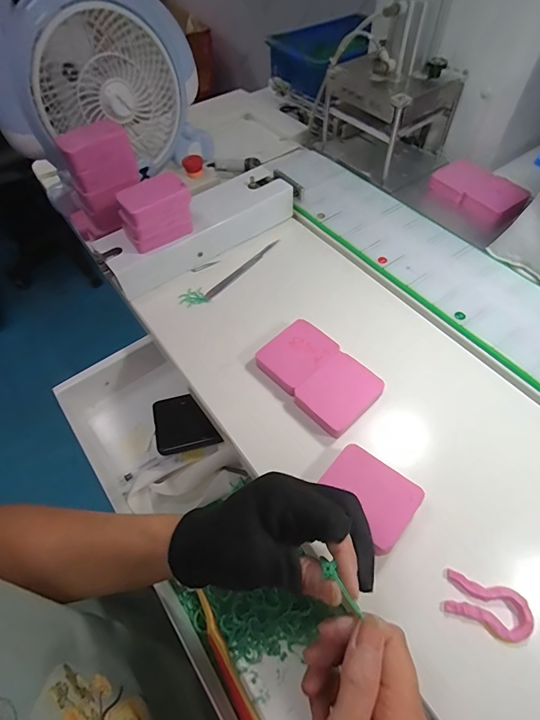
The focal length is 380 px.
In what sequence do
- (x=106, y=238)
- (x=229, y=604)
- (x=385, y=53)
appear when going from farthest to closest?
(x=385, y=53), (x=106, y=238), (x=229, y=604)

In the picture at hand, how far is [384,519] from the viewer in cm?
29.3

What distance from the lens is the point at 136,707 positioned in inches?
10.42

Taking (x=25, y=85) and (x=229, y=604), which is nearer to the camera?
(x=229, y=604)

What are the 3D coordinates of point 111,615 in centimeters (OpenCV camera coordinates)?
(-14.5, 23.5, 35.3)

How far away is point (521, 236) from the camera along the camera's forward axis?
440 millimetres

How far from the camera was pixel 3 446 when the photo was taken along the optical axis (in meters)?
1.48

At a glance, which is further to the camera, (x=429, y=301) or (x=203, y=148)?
(x=203, y=148)

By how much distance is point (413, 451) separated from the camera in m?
0.74

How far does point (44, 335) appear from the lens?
1459mm

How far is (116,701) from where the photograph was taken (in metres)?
0.25

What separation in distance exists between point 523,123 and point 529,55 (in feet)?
0.29

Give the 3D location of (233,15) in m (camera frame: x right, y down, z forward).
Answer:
(-0.120, -1.136, 1.266)

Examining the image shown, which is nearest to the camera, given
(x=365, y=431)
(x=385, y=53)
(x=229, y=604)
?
(x=229, y=604)

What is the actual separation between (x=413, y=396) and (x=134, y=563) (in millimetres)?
580

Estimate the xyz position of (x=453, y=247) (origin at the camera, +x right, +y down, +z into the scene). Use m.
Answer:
(0.231, -0.142, 0.483)

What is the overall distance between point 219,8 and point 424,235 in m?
1.36

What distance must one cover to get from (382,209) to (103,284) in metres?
1.27

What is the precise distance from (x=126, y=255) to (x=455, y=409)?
60.7 cm

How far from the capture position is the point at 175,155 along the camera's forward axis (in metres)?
0.60

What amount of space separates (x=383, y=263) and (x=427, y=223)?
0.10 m

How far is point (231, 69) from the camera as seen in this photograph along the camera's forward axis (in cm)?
133.5

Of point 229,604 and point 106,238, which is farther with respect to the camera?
point 106,238
